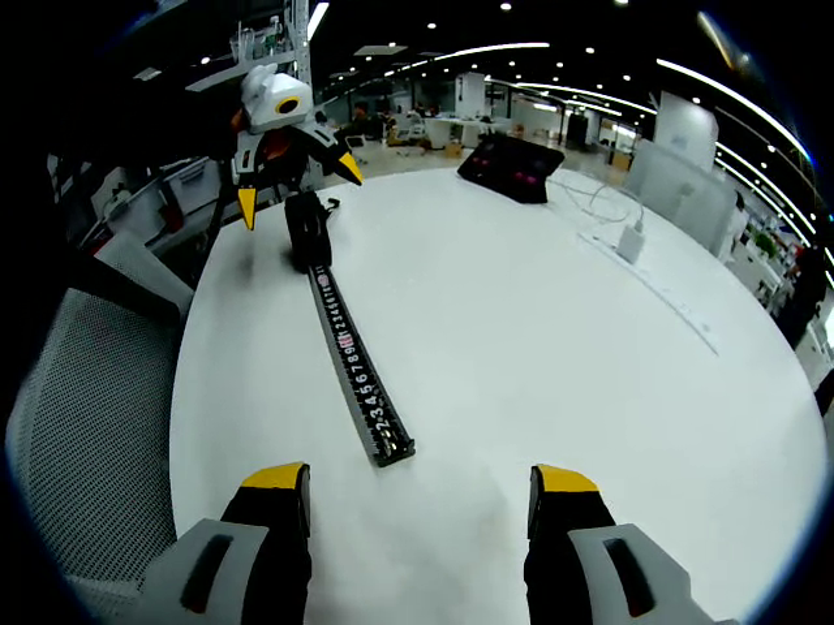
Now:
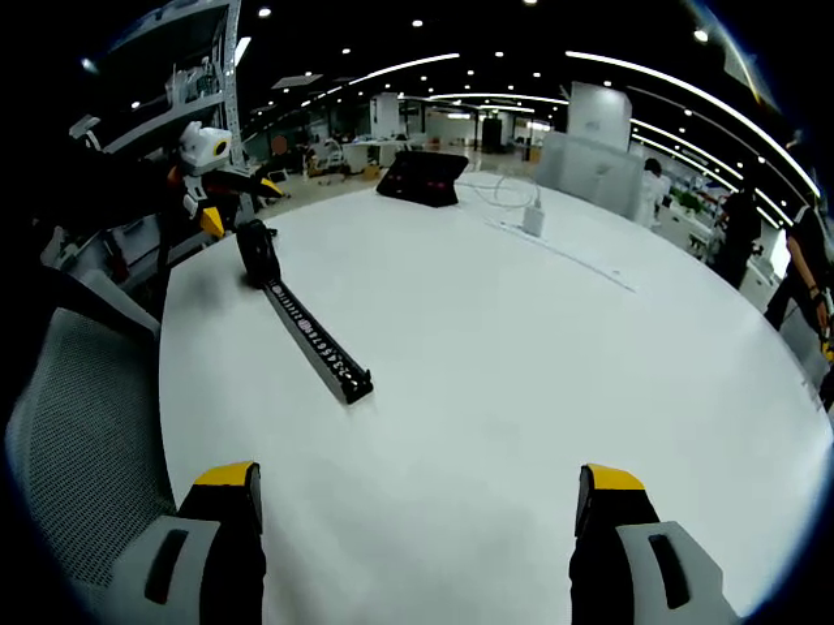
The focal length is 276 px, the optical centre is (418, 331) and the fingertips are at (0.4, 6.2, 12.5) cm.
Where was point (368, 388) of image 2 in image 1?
[407, 454]
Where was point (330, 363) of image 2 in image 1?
[367, 409]
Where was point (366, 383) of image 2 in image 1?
[407, 449]
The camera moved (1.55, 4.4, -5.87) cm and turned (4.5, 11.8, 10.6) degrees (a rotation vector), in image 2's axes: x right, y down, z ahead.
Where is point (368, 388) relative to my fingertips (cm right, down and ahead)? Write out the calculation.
In image 1: (407, 454)
Lens distortion: small
Corrected for the turn = (407, 454) rotated by (-4.5, -11.8, -10.6) degrees = (374, 489)
Disparity in y = 489 - 388 = 101 px
Pixels from centre = 489 - 331 = 158 px
Depth = (focal length · move down - pixels from centre · move ahead) / disparity = (276 · 4.4 - 158 · (-5.87)) / 101 = (1214.4 - (-927.46)) / 101 = 2141.86 / 101 = 21.2 cm
Right of the camera = (x - centre x) · depth / focal length = (368 - 418) · 21.2 / 276 = -3.8 cm
Down from the camera = (y - centre y) · depth / focal length = (388 - 331) · 21.2 / 276 = 4.4 cm
From the fingertips = (right, down, depth) - fingertips = (-3.8, 4.4, 21.2) - (0.4, 6.2, 12.5) = (-4.2, -1.8, 8.7) cm
Would the fingertips close on that exact spot? no
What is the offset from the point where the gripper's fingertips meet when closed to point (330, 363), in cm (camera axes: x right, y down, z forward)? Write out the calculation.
In image 1: (367, 409)
Lens distortion: small
Corrected for the turn = (367, 409) rotated by (-4.5, -11.8, -10.6) degrees = (322, 453)
Disparity in y = 453 - 363 = 90 px
Pixels from centre = 453 - 331 = 122 px
Depth = (focal length · move down - pixels from centre · move ahead) / disparity = (276 · 4.4 - 122 · (-5.87)) / 90 = (1214.4 - (-716.14)) / 90 = 1930.54 / 90 = 21.5 cm
Right of the camera ≈ -7.1 cm
Down from the camera ≈ 2.6 cm
From the fingertips = (right, down, depth) - fingertips = (-7.1, 2.6, 21.5) - (0.4, 6.2, 12.5) = (-7.5, -3.6, 9.0) cm
Would the fingertips close on that exact spot? no
